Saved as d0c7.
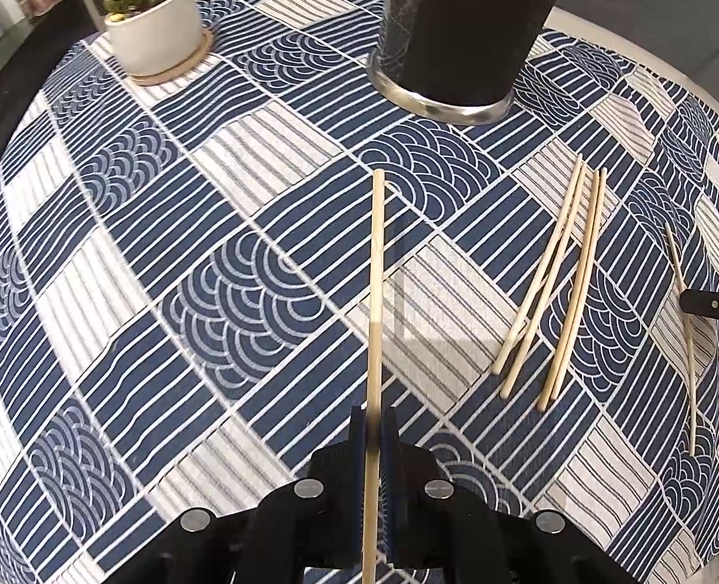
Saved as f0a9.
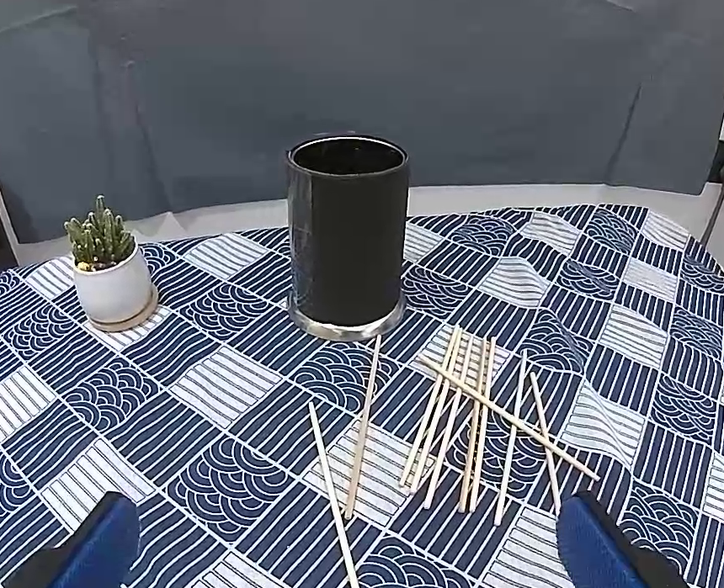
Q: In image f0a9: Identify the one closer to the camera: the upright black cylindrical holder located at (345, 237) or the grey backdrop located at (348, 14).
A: upright black cylindrical holder
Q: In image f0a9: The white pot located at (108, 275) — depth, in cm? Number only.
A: 44.2
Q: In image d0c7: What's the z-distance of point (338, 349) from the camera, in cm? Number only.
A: 17.7
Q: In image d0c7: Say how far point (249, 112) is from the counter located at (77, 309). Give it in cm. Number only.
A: 17.1
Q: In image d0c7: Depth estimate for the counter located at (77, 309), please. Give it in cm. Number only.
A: 17.3
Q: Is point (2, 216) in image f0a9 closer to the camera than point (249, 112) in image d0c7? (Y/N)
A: N
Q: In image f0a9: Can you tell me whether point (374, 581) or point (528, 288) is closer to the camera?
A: point (374, 581)
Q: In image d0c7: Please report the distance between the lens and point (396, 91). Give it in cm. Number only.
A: 22.7
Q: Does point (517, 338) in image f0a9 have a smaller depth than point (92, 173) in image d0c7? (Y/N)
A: N
